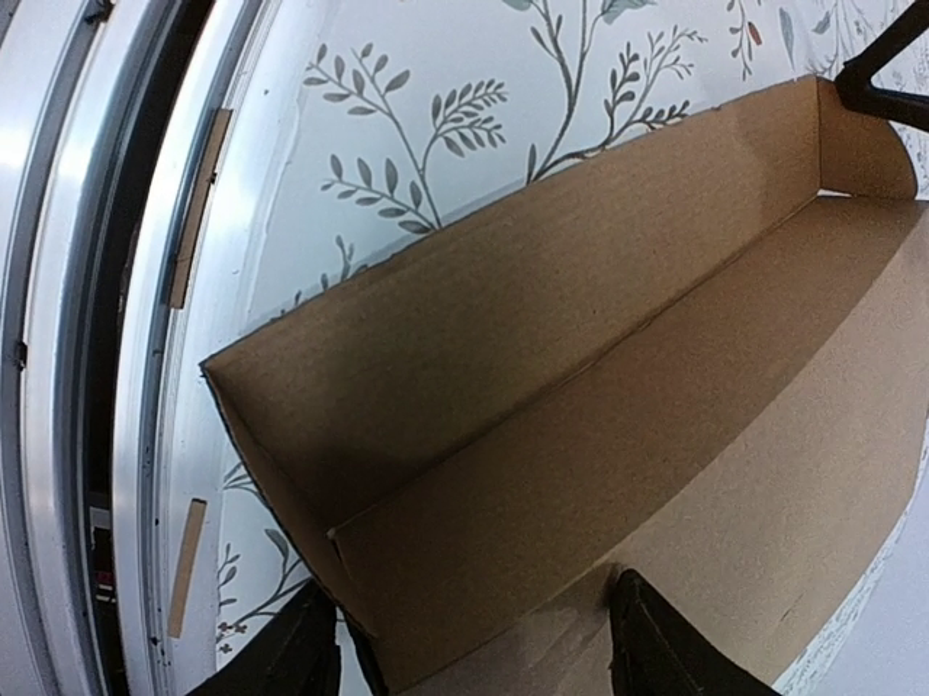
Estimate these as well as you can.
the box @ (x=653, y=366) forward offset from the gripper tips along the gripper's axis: 0.05 m
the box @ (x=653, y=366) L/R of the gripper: right
